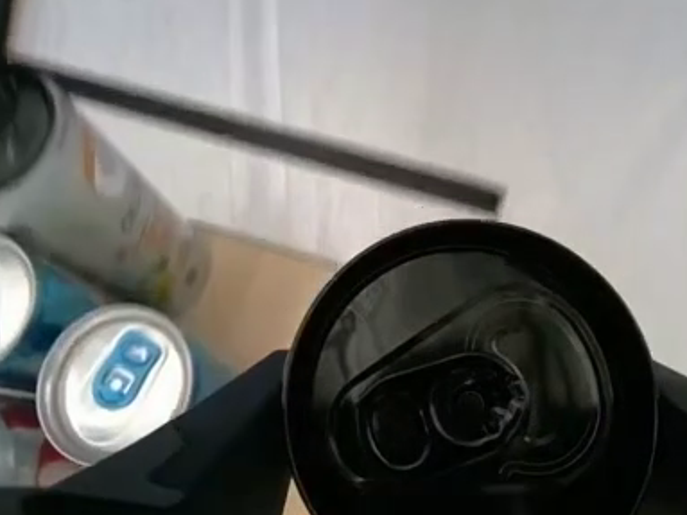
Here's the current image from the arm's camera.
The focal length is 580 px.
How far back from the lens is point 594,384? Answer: The depth of point 594,384 is 3.4 in.
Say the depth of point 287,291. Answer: Point 287,291 sits 13.1 in from the camera.
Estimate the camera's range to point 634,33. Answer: Measured from the camera, point 634,33 is 16.6 in away.
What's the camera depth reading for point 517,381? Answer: Judging by eye, point 517,381 is 3.4 in from the camera.
